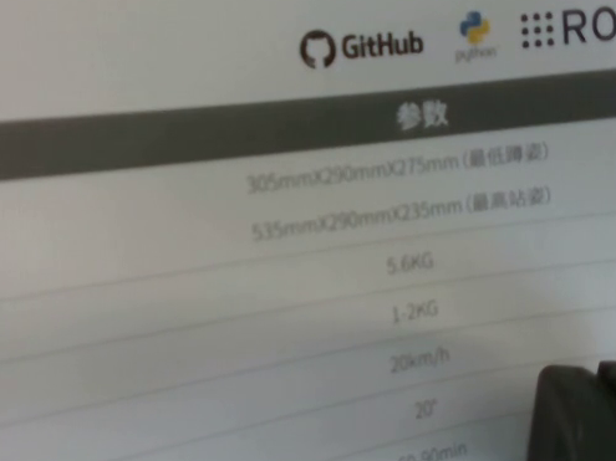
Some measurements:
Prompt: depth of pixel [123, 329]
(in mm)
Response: 113 millimetres.

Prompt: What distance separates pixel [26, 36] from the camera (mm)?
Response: 104 millimetres.

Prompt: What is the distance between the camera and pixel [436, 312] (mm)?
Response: 141 millimetres.

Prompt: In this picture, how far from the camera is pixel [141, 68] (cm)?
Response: 11.6 centimetres.

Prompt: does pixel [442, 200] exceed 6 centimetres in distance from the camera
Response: Yep.

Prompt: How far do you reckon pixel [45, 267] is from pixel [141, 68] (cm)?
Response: 3.4 centimetres.

